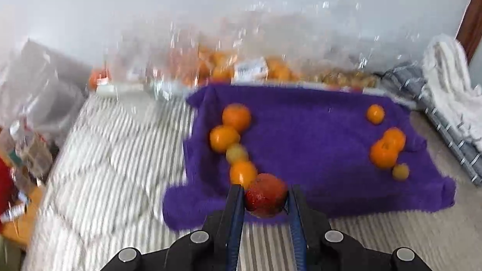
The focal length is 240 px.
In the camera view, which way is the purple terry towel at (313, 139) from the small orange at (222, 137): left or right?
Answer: right
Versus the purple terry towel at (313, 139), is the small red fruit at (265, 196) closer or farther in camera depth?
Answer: closer
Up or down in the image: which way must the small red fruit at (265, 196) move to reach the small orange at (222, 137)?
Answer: up
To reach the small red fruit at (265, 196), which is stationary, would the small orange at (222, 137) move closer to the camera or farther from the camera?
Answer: closer
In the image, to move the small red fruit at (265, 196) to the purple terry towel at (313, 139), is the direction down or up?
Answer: up
